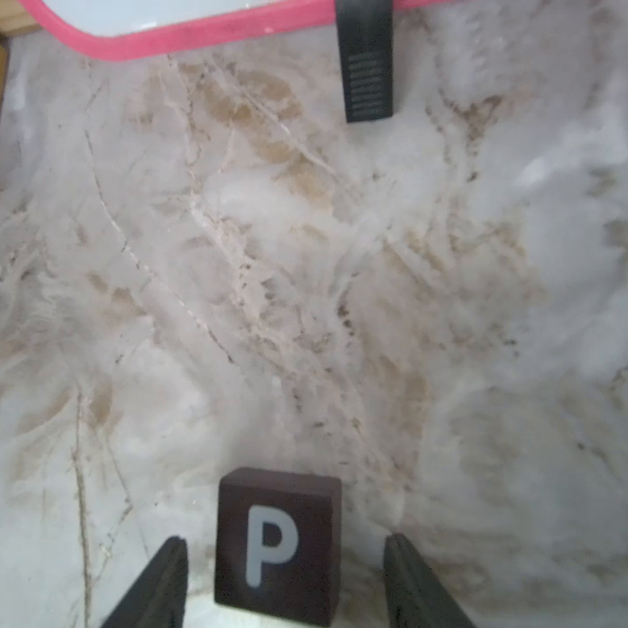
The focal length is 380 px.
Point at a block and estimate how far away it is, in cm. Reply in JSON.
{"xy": [277, 543], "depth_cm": 9.4}
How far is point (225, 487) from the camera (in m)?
0.099
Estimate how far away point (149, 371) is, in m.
0.127
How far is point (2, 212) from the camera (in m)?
0.154
